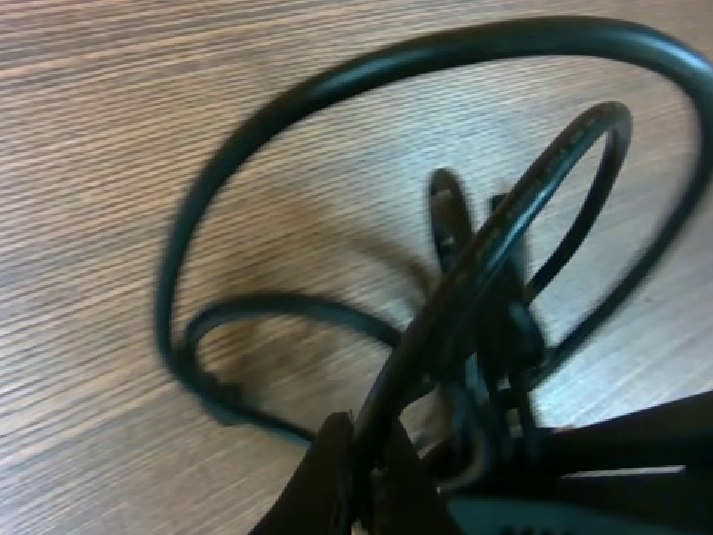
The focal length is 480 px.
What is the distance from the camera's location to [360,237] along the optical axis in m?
0.20

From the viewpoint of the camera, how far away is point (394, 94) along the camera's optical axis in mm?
196

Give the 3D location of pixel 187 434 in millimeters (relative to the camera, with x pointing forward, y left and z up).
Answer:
(174, 61, -60)

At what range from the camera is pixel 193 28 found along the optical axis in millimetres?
159

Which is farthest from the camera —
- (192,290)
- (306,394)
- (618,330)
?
(618,330)

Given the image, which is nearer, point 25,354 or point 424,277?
point 25,354

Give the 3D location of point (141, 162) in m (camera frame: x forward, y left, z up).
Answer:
(0.157, 0.069, 0.034)

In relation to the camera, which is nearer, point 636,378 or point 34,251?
point 34,251

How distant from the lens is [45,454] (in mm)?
154

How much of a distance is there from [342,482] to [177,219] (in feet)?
0.39

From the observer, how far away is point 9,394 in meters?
0.15

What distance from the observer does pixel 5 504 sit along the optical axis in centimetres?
15.0

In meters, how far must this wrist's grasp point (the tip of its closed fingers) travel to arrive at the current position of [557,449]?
0.05

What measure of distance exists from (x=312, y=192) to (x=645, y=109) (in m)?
0.21

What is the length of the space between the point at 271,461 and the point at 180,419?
41mm

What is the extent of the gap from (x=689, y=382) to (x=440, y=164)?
0.862 ft

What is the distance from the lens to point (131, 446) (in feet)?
0.54

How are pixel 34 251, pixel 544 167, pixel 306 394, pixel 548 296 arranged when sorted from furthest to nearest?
pixel 548 296 > pixel 306 394 > pixel 34 251 > pixel 544 167

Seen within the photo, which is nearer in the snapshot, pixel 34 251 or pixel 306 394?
pixel 34 251

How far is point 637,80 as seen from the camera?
0.27 meters

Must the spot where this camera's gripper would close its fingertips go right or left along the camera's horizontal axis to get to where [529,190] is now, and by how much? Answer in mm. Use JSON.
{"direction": "right", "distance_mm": 31}

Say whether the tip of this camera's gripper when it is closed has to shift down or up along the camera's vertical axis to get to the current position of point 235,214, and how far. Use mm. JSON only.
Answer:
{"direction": "up", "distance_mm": 53}

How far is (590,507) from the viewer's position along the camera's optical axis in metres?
0.10

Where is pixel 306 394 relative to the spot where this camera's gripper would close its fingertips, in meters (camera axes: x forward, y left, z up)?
(0.099, 0.021, -0.017)

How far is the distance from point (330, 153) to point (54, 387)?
0.12 meters

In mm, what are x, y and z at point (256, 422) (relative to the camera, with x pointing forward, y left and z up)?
(182, 38, -59)

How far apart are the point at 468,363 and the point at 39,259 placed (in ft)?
0.43
